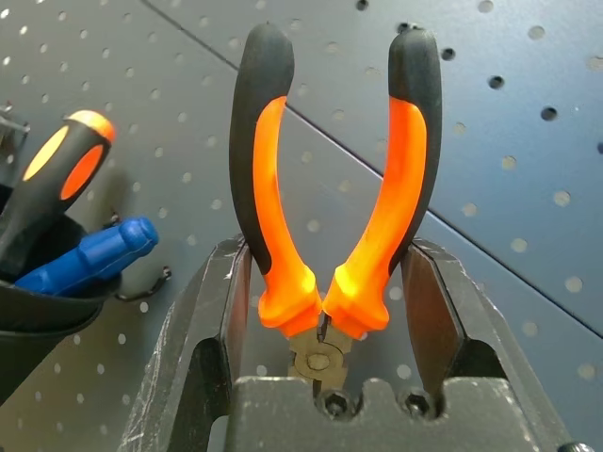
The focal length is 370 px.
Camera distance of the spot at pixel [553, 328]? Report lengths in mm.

148 millimeters

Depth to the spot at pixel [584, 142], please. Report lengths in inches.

5.9 inches

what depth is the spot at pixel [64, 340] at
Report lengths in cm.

23.4 centimeters

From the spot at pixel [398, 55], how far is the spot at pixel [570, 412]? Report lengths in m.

0.149 meters

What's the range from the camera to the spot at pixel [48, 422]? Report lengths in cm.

23.5 centimeters

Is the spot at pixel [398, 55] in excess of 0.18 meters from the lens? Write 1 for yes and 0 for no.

0

